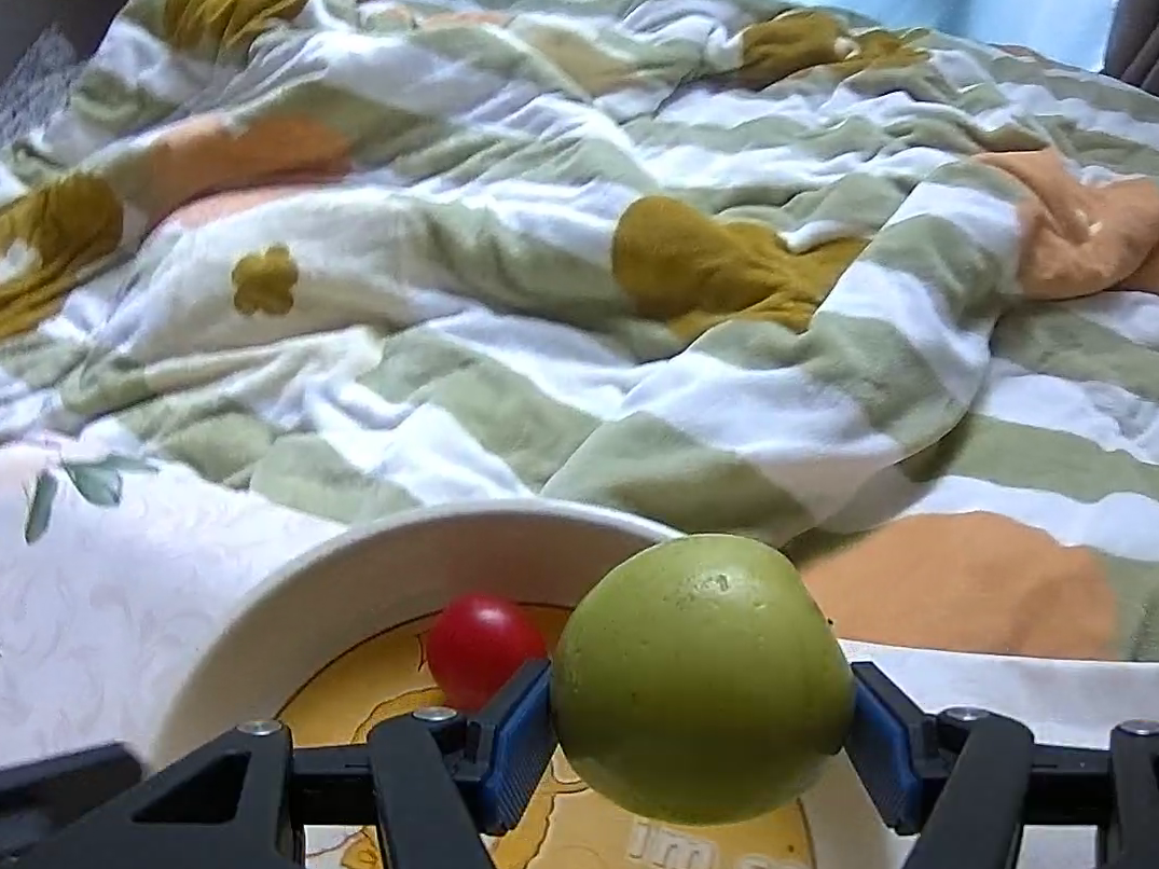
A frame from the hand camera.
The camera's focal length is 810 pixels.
1. Give me the width of the green fruit, please. Use a full sentence.
Side to side, the width of the green fruit is about 45mm.
2. Report the depth value at the small red tomato at 482,638. Use a full sentence.
The small red tomato at 482,638 lies at roughly 194mm from the camera.
3. I need the actual distance from the small red tomato at 482,638 to the green fruit at 698,672, not the on-screen one. Use a full sentence.
The straight-line distance between the small red tomato at 482,638 and the green fruit at 698,672 is 98mm.
4. How far away from the viewer does the green fruit sit? Use a full sentence.
The distance between the lens and the green fruit is 112mm.
